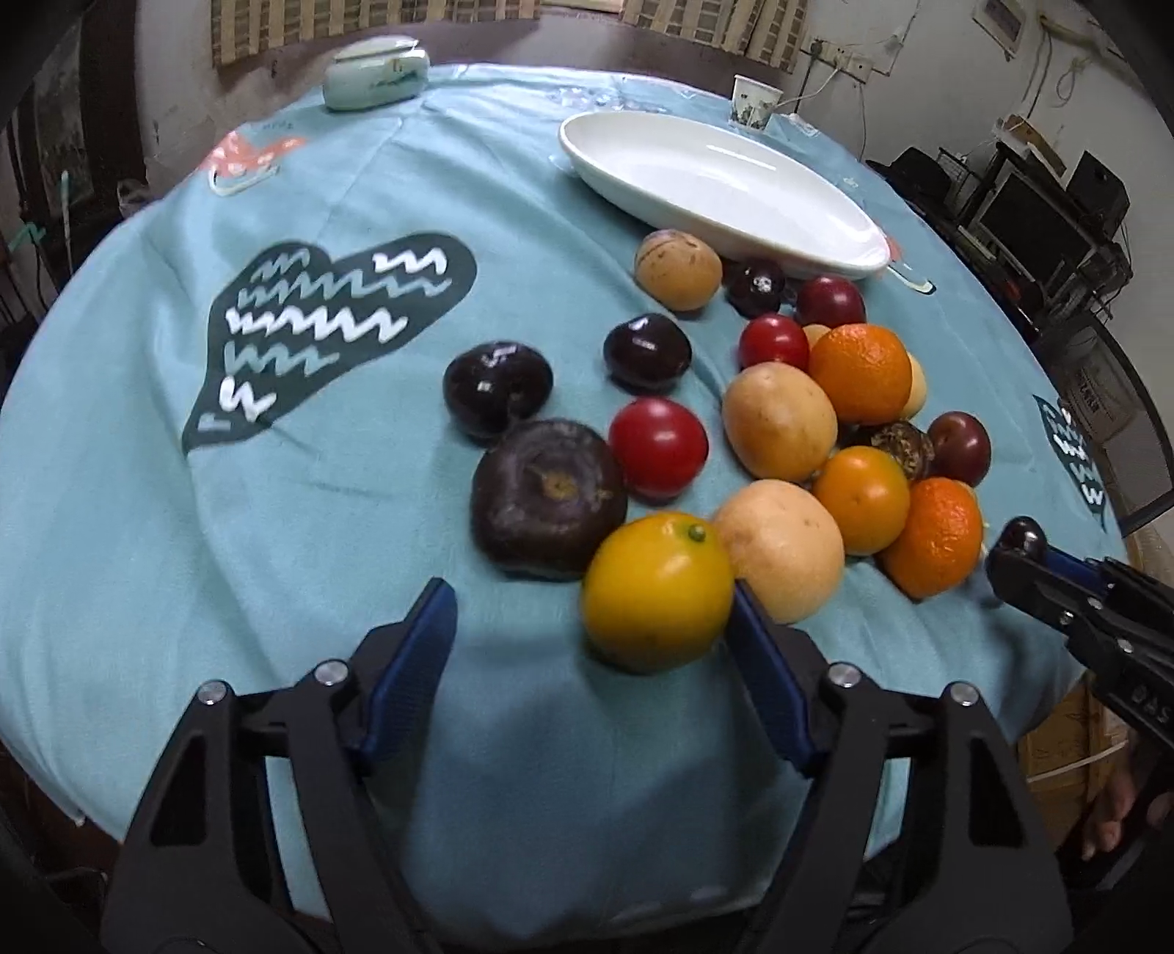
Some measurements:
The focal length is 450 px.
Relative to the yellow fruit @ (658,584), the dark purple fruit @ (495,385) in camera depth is farther.
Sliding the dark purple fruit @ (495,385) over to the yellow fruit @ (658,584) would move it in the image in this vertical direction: down.
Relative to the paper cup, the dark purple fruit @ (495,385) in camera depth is closer.
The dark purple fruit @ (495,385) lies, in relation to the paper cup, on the left side of it in the image.
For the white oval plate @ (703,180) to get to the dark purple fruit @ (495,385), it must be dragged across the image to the left.
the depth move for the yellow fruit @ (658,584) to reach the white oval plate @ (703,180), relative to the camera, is farther
